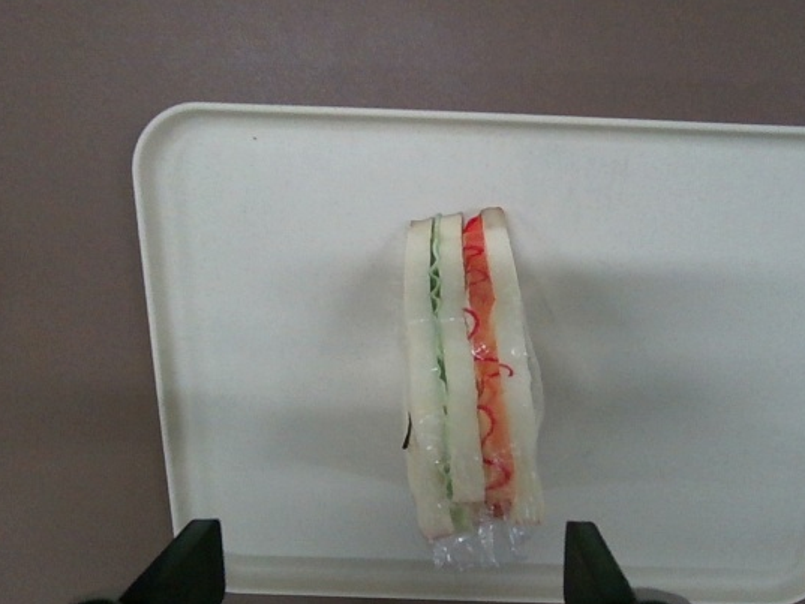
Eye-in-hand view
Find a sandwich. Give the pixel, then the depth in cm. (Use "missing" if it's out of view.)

column 468, row 382, 23 centimeters

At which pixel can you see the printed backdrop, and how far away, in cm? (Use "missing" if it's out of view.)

missing

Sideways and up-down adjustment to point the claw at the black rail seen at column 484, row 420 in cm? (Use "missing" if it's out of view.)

missing

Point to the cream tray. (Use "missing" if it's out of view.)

column 258, row 275

